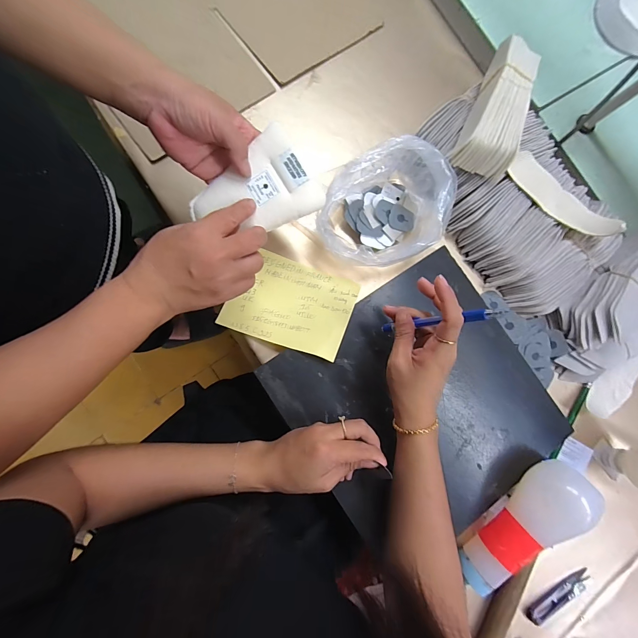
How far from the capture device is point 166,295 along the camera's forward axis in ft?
0.907

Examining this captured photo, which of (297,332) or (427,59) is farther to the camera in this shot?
(427,59)

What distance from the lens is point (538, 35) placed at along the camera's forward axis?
489 millimetres

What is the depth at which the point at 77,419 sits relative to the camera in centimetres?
95.1

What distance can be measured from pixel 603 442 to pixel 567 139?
44.1 cm

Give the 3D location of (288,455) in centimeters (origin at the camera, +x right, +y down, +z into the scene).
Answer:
(-3.2, 14.0, 32.2)

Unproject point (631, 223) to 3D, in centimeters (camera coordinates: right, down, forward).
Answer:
(44.1, -13.5, 44.4)

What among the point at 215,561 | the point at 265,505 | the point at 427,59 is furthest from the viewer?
the point at 427,59

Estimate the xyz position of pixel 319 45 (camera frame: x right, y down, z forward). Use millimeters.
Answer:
(1, -403, 463)

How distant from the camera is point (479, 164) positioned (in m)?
0.388

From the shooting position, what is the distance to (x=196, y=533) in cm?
22.7

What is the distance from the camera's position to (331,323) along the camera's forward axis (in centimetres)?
39.3

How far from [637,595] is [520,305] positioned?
1.393ft

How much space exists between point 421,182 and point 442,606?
0.488m

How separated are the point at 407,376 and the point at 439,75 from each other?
47.2cm

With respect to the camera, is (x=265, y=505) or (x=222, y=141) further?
(x=222, y=141)

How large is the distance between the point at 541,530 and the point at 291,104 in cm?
63.8

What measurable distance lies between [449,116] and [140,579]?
55.3 cm

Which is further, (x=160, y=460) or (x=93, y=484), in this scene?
(x=160, y=460)

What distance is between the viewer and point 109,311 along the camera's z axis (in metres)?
0.256

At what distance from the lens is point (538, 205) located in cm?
41.2

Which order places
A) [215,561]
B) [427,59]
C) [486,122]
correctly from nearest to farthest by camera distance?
[215,561] → [486,122] → [427,59]

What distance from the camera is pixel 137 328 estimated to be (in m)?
0.268
